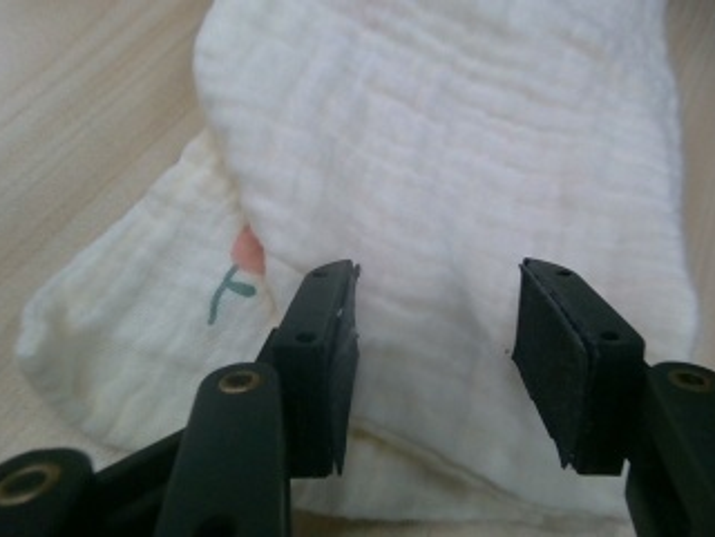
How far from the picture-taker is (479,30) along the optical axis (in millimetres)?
163

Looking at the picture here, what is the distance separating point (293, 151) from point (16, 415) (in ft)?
0.26

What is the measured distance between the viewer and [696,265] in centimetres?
14.6

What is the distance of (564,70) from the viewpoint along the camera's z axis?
16.5 cm

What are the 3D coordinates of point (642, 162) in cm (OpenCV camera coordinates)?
(9.3, -3.5, 15.2)

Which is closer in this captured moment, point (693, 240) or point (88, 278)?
point (88, 278)

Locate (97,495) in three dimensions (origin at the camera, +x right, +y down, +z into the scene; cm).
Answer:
(-3.0, 2.6, 5.8)

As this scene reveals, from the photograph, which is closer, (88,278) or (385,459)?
(385,459)

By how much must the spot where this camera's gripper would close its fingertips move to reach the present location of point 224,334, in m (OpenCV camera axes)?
(-0.049, 0.009, 0.003)

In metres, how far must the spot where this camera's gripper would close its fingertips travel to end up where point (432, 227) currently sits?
0.02

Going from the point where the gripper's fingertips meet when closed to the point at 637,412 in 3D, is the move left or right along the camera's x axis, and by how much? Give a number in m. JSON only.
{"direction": "right", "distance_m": 0.022}

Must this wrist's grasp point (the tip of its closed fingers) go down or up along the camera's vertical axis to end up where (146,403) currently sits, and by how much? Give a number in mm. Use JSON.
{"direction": "down", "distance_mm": 22}

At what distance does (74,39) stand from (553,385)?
15.7cm

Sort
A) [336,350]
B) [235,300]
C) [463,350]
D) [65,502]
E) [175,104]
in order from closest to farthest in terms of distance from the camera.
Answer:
[65,502] < [336,350] < [463,350] < [235,300] < [175,104]

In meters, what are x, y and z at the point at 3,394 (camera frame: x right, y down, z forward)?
(-0.071, 0.026, 0.102)

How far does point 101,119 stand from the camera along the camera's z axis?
134 millimetres

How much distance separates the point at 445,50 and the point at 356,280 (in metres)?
0.10

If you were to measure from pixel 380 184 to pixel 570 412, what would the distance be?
2.77 inches

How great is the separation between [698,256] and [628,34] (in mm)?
96

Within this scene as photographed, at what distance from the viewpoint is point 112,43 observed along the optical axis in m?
0.15

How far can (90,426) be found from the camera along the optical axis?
10.2 centimetres

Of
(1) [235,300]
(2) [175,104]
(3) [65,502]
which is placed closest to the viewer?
(3) [65,502]

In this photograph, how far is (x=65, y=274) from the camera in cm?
11.5

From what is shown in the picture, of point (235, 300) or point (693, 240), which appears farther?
point (693, 240)

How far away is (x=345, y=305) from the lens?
8.6 cm

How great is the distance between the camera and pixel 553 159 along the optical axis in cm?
14.2

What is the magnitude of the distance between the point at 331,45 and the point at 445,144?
0.05 meters
